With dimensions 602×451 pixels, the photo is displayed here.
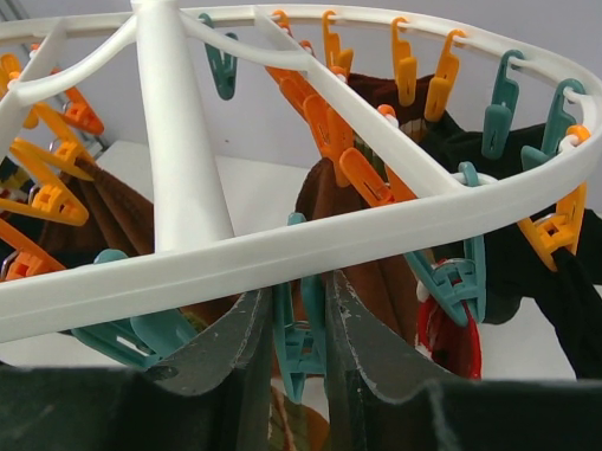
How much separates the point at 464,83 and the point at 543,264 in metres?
0.359

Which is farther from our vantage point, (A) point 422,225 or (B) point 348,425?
(A) point 422,225

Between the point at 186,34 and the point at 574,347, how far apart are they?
0.771 feet

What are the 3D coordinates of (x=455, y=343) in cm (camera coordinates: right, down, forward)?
(6.7, 5.1, 19.9)

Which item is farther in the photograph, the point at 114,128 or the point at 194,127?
the point at 114,128

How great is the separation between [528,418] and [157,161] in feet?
0.469

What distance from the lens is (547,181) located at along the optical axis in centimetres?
14.0

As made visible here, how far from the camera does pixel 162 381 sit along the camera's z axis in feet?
0.225

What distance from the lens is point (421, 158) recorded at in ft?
0.509

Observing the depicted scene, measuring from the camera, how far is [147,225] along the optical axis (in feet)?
0.957

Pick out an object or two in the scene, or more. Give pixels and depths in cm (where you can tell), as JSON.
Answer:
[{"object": "teal clip", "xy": [296, 346], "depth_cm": 15.0}, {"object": "white ring", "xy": [431, 207]}]

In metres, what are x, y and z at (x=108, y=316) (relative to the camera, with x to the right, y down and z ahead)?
(-0.048, 0.023, 0.116)

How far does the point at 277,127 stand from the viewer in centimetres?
73.2

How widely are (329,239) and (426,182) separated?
0.049 metres

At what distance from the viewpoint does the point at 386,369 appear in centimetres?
7.5

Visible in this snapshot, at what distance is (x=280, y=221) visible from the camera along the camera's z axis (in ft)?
2.304

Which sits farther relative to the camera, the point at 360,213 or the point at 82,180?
the point at 82,180

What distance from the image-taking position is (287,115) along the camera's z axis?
0.702m
